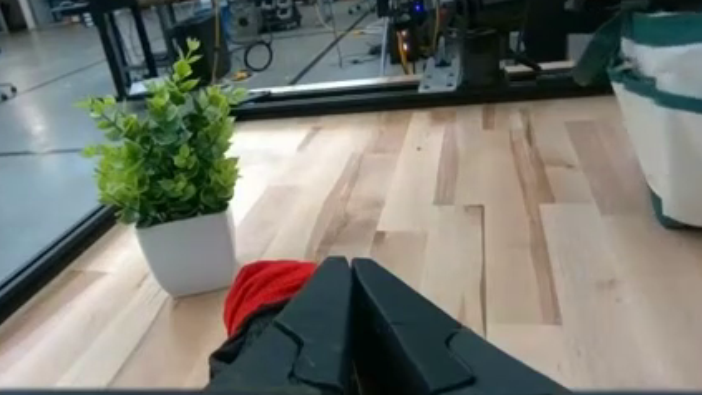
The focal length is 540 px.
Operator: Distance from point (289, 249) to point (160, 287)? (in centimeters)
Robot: 10.2cm.
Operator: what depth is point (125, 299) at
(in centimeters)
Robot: 38.5cm.
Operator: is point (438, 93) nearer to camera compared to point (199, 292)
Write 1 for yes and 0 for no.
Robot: 0
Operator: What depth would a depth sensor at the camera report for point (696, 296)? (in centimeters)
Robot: 32.0cm.
